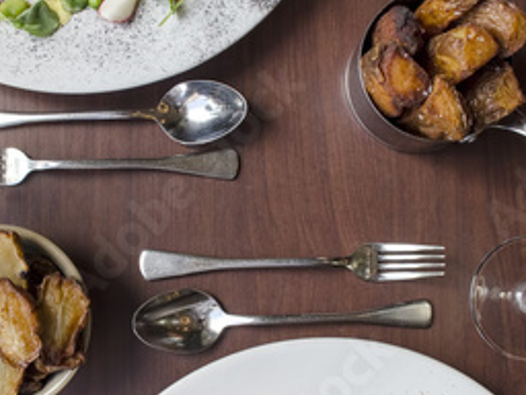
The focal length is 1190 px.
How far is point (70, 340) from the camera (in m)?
0.662
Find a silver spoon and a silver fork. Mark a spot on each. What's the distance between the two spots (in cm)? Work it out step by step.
Silver spoon: pixel (212, 319), depth ≈ 71.7 cm
Silver fork: pixel (356, 262), depth ≈ 72.2 cm
Offset in the image plane ≈ 9.4 cm
Depth offset = 72.2 - 71.7 = 0.5 cm
Distance = √(offset in the image plane² + depth offset²) = √(9.4² + 0.5²) = 9.4 cm
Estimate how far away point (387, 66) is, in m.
0.666
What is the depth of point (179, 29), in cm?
70.7
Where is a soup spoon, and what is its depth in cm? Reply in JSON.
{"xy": [171, 114], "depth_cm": 72.0}
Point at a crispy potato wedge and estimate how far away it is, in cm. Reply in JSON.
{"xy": [62, 319], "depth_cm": 66.2}
